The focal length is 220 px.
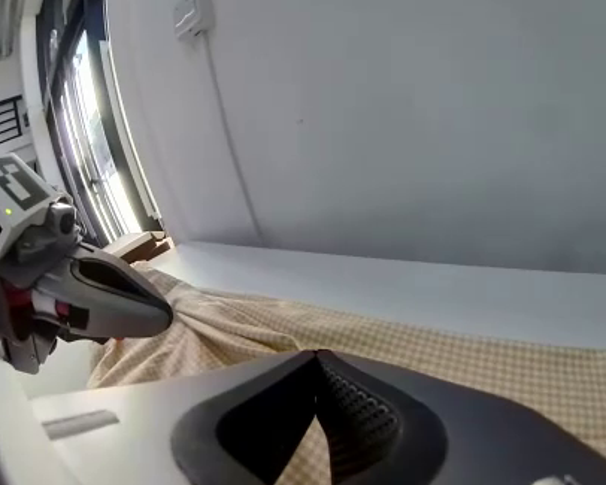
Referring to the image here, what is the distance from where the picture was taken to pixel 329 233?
0.41 meters

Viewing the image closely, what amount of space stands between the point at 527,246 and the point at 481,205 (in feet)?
0.33

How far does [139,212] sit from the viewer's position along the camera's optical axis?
140.6 centimetres

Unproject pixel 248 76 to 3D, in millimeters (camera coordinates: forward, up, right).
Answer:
(348, 296, -101)

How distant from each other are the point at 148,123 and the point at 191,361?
63.7 centimetres

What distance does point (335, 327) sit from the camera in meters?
0.20

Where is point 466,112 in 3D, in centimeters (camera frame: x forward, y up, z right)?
(22.2, 16.7, 20.5)

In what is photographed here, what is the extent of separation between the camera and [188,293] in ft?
0.94

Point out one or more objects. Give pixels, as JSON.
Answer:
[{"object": "pants", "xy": [558, 370]}]

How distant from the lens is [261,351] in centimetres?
19.8

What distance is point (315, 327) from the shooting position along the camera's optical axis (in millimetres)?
207

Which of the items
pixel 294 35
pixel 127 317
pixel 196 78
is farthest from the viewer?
pixel 196 78

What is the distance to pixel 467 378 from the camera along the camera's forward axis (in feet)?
0.39

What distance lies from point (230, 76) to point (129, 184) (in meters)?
1.42

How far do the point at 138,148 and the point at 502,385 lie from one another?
0.87m

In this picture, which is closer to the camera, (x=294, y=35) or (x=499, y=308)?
(x=499, y=308)

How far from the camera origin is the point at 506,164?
22.1 cm

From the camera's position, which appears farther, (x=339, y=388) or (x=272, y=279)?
(x=272, y=279)
